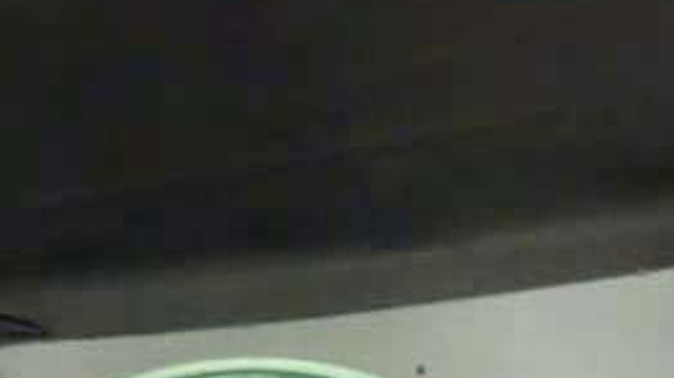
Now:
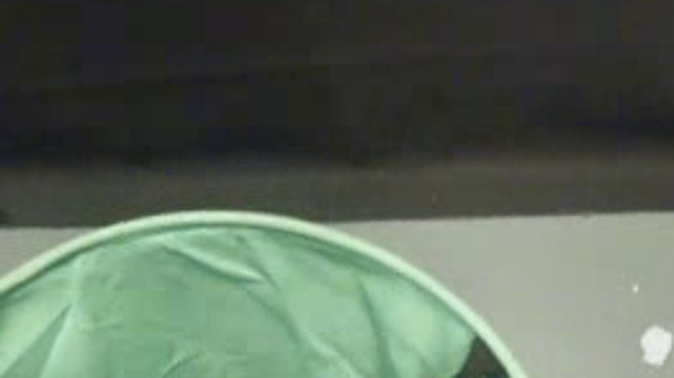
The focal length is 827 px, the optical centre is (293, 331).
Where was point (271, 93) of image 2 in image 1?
[296, 184]
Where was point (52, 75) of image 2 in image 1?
[68, 186]
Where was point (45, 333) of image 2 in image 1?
out of view
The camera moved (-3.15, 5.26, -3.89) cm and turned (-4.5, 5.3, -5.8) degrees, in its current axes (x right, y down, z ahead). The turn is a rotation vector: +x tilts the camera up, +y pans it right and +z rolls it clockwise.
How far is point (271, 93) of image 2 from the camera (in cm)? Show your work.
Same point in image 1: (296, 184)
Lens distortion: too large to triangulate
Depth by eye: about 90.9 cm
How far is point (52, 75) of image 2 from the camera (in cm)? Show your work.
Same point in image 1: (68, 186)
Lens distortion: too large to triangulate
Depth by eye: about 87.2 cm
